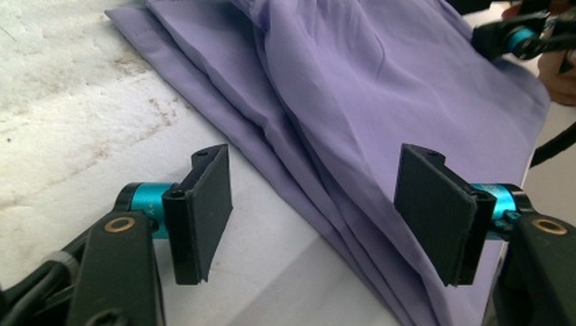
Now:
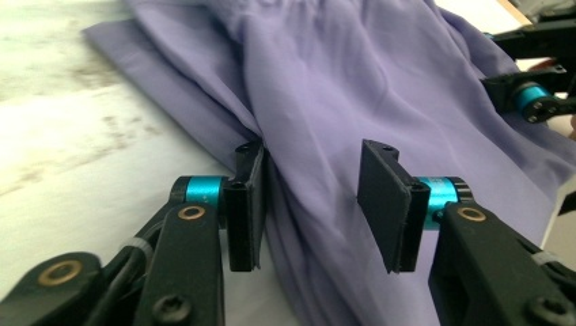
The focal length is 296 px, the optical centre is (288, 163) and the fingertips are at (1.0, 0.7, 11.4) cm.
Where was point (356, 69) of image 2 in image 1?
[357, 42]
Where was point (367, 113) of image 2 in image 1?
[370, 79]
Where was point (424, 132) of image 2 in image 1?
[419, 93]
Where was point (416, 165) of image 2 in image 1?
[416, 118]
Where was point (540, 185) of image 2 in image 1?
[522, 131]
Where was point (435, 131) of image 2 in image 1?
[428, 91]
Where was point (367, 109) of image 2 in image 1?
[370, 76]
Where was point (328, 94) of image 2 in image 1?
[333, 65]
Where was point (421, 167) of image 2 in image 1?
[421, 121]
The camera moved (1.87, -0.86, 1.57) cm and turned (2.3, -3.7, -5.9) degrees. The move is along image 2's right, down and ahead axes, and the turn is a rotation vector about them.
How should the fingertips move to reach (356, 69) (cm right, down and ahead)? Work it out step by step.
In image 1: (357, 42)
Lens distortion: small
Corrected for the turn = (357, 42) rotated by (-2.3, 3.7, 5.9) degrees = (388, 62)
Disparity in x = 388 - 356 = 32 px
Pixels from centre = 388 - 288 = 100 px
Depth = (focal length * move right - pixels from centre * move ahead) / disparity = (296 * 1.87 - 100 * 1.57) / 32 = (553.52 - 157) / 32 = 396.52 / 32 = 12.4 cm
Right of the camera = (x - centre x) * depth / focal length = (356 - 288) * 12.4 / 296 = 2.8 cm
Down from the camera = (y - centre y) * depth / focal length = (69 - 163) * 12.4 / 296 = -3.9 cm
From the fingertips = (right, down, depth) - fingertips = (2.8, -3.9, 12.4) - (1.0, 0.7, 11.4) = (1.8, -4.6, 1.0) cm
If I closed now, would that point be between the fingertips? no
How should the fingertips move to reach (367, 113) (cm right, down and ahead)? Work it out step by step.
In image 1: (370, 79)
Lens distortion: small
Corrected for the turn = (370, 79) rotated by (-2.3, 3.7, 5.9) degrees = (398, 100)
Disparity in x = 398 - 367 = 31 px
Pixels from centre = 398 - 288 = 110 px
Depth = (focal length * move right - pixels from centre * move ahead) / disparity = (296 * 1.87 - 110 * 1.57) / 31 = (553.52 - 172.7) / 31 = 380.82 / 31 = 12.3 cm
Right of the camera = (x - centre x) * depth / focal length = (367 - 288) * 12.3 / 296 = 3.3 cm
Down from the camera = (y - centre y) * depth / focal length = (113 - 163) * 12.3 / 296 = -2.1 cm
From the fingertips = (right, down, depth) - fingertips = (3.3, -2.1, 12.3) - (1.0, 0.7, 11.4) = (2.3, -2.8, 0.9) cm
If I closed now, would that point be between the fingertips? no
